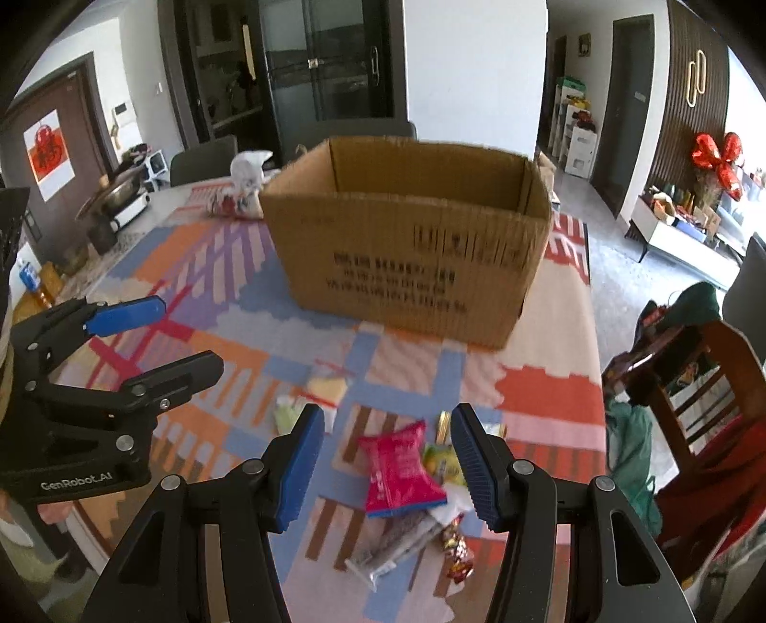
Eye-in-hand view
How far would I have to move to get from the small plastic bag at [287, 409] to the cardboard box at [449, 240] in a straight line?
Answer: 7.4 inches
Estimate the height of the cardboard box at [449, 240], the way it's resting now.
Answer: 5.7 inches
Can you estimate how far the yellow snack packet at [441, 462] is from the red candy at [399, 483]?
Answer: 1.4 inches
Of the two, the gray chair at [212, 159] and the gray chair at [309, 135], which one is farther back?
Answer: the gray chair at [212, 159]
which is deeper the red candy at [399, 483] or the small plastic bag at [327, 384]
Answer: the small plastic bag
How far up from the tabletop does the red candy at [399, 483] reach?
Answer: 1.2 inches
